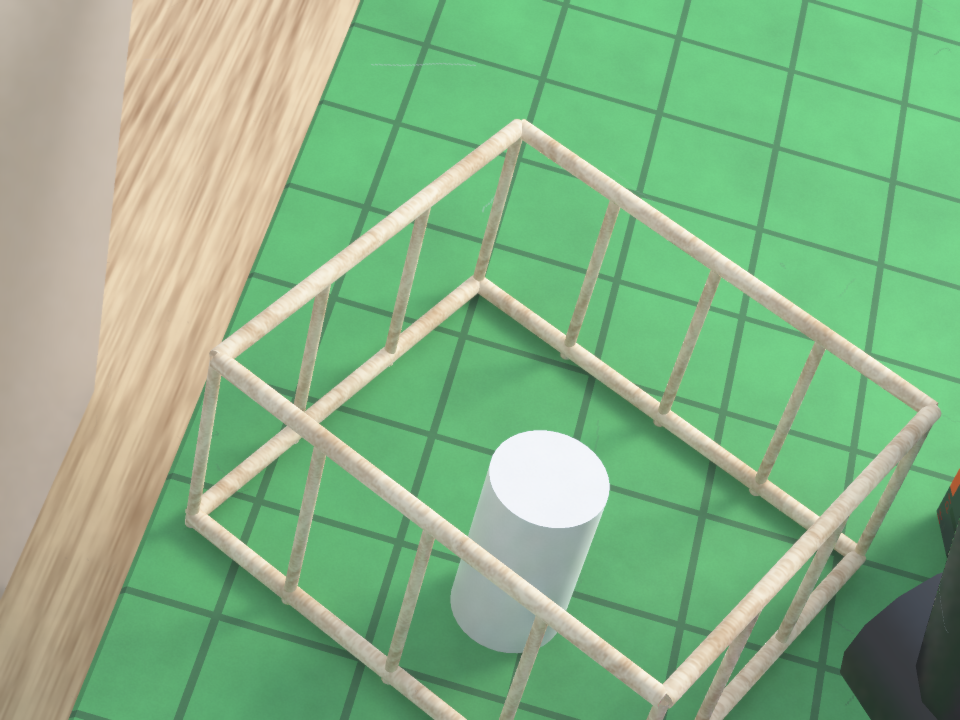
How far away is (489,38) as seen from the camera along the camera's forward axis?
3.481 feet

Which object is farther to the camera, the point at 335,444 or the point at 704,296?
the point at 704,296

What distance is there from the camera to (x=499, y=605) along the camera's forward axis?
2.716 feet

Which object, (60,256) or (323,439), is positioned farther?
(60,256)

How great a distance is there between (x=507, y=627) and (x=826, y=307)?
0.772ft

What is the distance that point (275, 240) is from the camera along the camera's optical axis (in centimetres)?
95.7

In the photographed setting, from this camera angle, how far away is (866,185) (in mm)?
1044

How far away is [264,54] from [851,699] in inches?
56.35

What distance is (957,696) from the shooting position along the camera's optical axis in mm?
650

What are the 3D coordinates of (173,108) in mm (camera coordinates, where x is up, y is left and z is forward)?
(225, 274, 2126)

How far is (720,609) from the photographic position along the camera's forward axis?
87.7 cm

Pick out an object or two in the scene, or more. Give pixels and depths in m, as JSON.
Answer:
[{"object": "cylinder", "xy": [530, 533], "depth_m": 0.795}]

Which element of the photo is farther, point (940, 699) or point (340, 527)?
point (340, 527)

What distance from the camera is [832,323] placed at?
98.5 cm

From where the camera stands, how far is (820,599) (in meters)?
0.88

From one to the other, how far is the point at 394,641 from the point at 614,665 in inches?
4.02

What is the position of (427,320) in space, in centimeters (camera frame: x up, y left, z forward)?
(1.5, 2.1, 93.3)

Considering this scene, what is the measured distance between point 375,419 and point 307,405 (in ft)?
0.09
